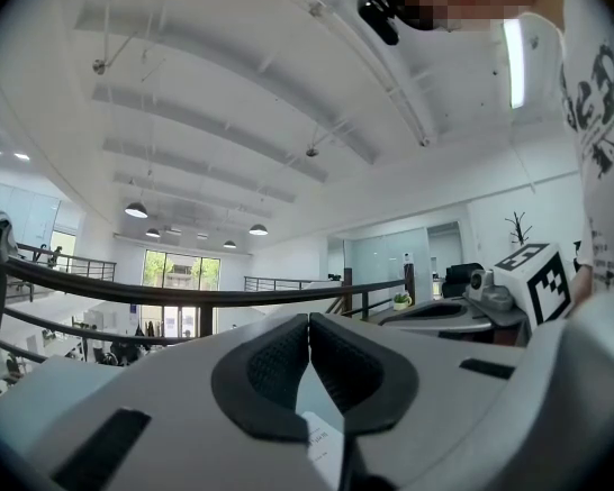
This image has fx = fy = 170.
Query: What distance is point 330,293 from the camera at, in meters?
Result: Roughly 1.209 m
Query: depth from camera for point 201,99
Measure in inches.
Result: Roughly 78.0 in
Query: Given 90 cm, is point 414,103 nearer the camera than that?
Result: No
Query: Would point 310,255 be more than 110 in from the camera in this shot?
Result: Yes
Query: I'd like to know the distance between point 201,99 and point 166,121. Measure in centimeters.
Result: Roughly 96.1 cm
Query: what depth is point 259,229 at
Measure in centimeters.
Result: Roughly 464.6 cm
